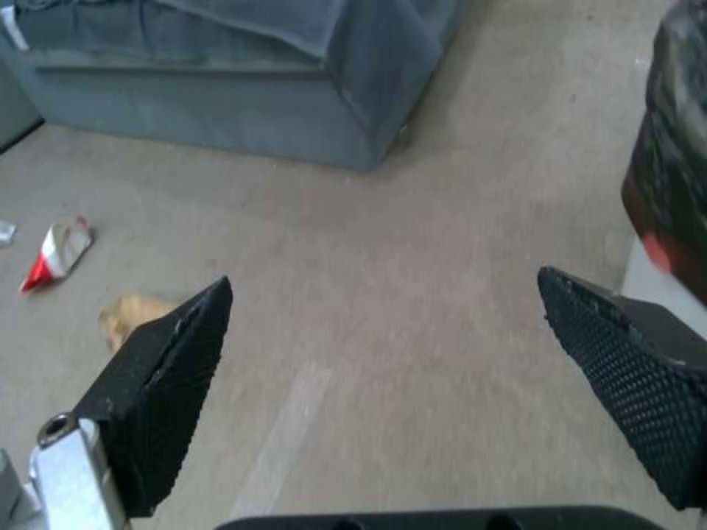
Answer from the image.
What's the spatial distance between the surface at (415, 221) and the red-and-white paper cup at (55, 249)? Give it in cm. 72.0 centimeters
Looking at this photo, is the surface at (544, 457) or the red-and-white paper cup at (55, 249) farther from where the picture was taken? The red-and-white paper cup at (55, 249)
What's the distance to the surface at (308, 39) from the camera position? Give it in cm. 51.8 centimeters
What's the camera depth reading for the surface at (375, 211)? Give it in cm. 63.7 centimeters
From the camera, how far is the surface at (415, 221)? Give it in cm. 60.2 centimeters
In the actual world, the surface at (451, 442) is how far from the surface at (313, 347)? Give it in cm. 20.3 centimeters
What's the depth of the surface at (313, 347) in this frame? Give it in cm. 49.7 centimeters
